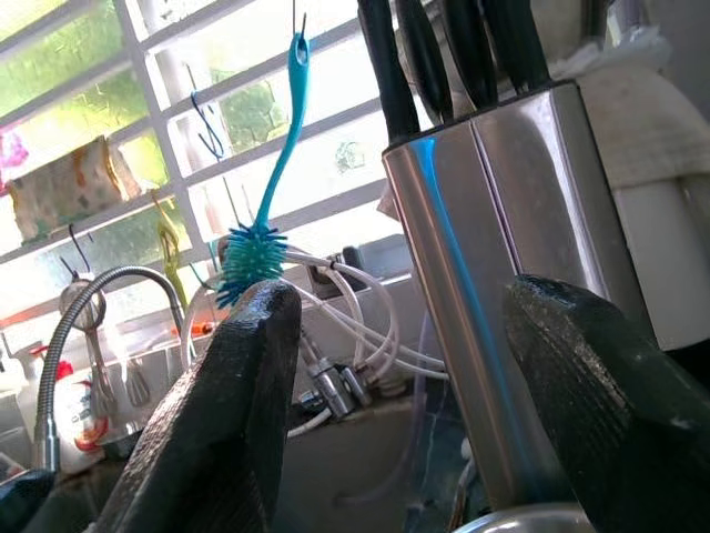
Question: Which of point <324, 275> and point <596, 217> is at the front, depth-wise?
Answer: point <596, 217>

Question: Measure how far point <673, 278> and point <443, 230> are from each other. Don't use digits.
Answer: twenty-four centimetres

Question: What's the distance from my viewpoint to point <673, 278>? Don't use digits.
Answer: thirty-five centimetres

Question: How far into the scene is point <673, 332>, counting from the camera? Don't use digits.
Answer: thirty-five centimetres

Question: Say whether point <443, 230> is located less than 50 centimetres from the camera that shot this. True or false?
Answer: true

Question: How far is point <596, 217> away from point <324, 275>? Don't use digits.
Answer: forty-three centimetres

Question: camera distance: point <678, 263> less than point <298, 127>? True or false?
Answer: true

